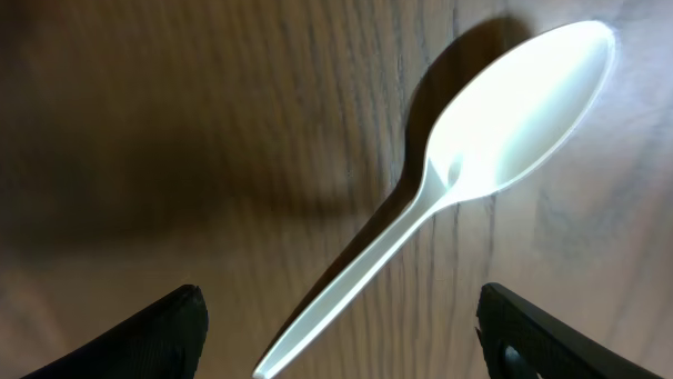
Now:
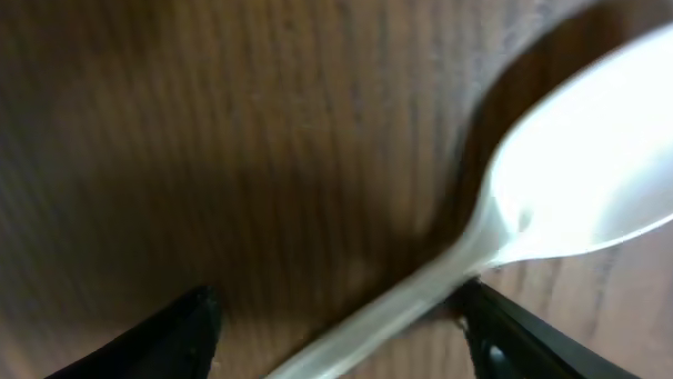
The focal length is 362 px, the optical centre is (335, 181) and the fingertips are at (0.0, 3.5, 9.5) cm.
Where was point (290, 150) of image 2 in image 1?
[255, 130]
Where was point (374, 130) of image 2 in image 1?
[313, 107]
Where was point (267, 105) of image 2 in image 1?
[235, 96]
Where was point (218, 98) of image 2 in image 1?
[198, 93]
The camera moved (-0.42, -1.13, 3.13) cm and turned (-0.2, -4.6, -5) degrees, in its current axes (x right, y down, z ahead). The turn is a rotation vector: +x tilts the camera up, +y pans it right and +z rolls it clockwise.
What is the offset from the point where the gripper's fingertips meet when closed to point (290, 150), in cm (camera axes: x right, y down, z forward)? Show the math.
Same point in image 1: (255, 130)
Lens distortion: small
With the camera's turn undone = (255, 130) rotated by (0.2, 4.6, 5) degrees = (290, 124)
Parallax in y = 124 − 150 = -26 px
Pixels from centre = 124 − 181 = -57 px
Depth = (focal length × move down − pixels from centre × move ahead) ÷ parallax = (362 × (-1.13) − (-57) × 3.13) ÷ (-26) = (-409.06 − (-178.41)) ÷ (-26) = -230.65 ÷ (-26) = 8.9 cm
Right of the camera = (x − centre x) × depth ÷ focal length = (290 − 335) × 8.9 ÷ 362 = -1.1 cm
Down from the camera = (y − centre y) × depth ÷ focal length = (150 − 181) × 8.9 ÷ 362 = -0.8 cm
Offset = (right, down, depth) − fingertips = (-1.1, -0.8, 8.9) − (0.0, 3.5, 9.5) = (-1.1, -4.3, -0.6) cm
Between the fingers? no
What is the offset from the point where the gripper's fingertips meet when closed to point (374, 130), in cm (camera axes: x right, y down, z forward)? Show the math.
Same point in image 1: (313, 107)
Lens distortion: small
With the camera's turn undone = (313, 107) rotated by (0.2, 4.6, 5) degrees = (349, 105)
Parallax in x = 349 − 374 = -25 px
Pixels from centre = 349 − 335 = 14 px
Depth = (focal length × move right − pixels from centre × move ahead) ÷ parallax = (362 × (-0.42) − 14 × 3.13) ÷ (-25) = (-152.04 − 43.82) ÷ (-25) = -195.86 ÷ (-25) = 7.8 cm
Right of the camera = (x − centre x) × depth ÷ focal length = (374 − 335) × 7.8 ÷ 362 = 0.8 cm
Down from the camera = (y − centre y) × depth ÷ focal length = (130 − 181) × 7.8 ÷ 362 = -1.1 cm
Offset = (right, down, depth) − fingertips = (0.8, -1.1, 7.8) − (0.0, 3.5, 9.5) = (0.8, -4.6, -1.7) cm
Between the fingers? no
